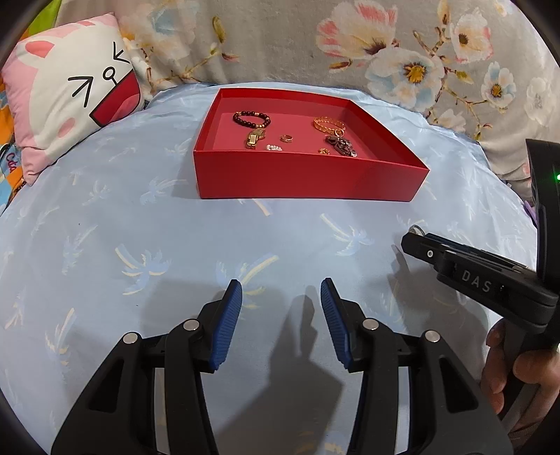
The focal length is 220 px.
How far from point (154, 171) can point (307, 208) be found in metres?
0.172

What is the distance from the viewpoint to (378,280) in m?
0.150

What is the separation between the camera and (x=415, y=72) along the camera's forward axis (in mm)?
353

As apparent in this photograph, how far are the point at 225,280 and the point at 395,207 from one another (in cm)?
19.3

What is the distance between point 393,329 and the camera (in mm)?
123

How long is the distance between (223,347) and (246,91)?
36.9cm

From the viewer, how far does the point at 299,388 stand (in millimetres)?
95

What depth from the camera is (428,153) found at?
0.344m

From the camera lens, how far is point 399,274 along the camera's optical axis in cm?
15.6

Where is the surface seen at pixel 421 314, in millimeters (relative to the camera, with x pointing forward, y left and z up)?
(131, -110, -68)

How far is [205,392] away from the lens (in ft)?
0.283

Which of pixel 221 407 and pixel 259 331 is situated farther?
pixel 259 331

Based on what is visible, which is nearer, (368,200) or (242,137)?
(368,200)

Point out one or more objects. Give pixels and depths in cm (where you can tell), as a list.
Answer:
- red box (301, 179): 18.4 cm
- blue palm-print sheet (140, 224): 15.5 cm
- pink cat cushion (70, 91)
- floral blanket (280, 39)

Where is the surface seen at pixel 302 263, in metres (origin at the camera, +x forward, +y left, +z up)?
(0.153, -0.016, -0.026)

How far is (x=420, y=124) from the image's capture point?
0.444 meters

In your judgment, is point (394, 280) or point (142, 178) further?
point (142, 178)

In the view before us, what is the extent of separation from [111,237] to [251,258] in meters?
0.123
